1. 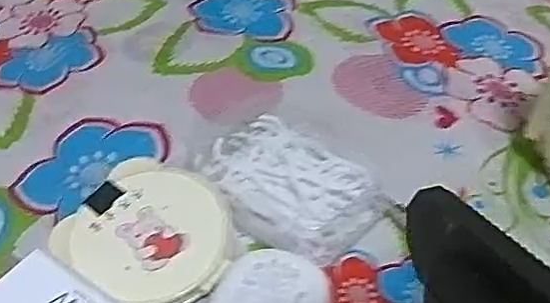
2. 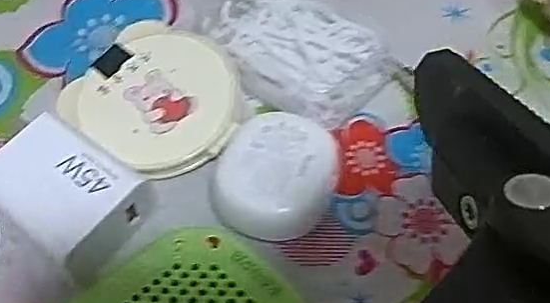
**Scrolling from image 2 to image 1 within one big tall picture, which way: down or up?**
up

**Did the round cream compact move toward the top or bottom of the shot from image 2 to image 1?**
bottom

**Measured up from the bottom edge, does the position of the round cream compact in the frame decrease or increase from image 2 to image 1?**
decrease

